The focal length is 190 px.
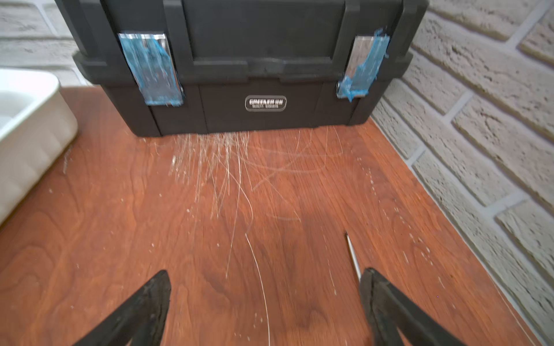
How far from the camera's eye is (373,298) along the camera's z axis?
9.4cm

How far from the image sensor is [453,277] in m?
0.208

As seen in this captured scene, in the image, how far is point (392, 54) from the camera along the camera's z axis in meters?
0.244

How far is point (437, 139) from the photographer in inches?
12.09

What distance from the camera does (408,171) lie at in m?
0.288

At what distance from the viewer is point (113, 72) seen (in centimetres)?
20.3

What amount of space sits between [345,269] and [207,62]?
25.4 centimetres

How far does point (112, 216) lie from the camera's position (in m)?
0.215

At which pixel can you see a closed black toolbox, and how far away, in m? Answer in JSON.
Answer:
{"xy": [255, 60], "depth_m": 0.222}

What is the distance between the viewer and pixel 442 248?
226 mm

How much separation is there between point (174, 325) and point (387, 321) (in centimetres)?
16.4

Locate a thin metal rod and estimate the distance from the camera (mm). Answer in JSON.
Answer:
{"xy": [352, 254], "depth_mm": 209}

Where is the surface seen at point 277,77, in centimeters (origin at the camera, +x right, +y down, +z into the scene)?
(1.2, -10.6, 23.8)

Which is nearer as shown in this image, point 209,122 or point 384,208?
point 384,208

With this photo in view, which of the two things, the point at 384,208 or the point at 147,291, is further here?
the point at 384,208

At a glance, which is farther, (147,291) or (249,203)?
(249,203)

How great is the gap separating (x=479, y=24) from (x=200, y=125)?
0.380 metres

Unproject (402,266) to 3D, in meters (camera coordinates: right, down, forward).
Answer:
(0.147, 0.097, 0.209)

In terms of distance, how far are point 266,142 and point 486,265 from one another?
33.8cm
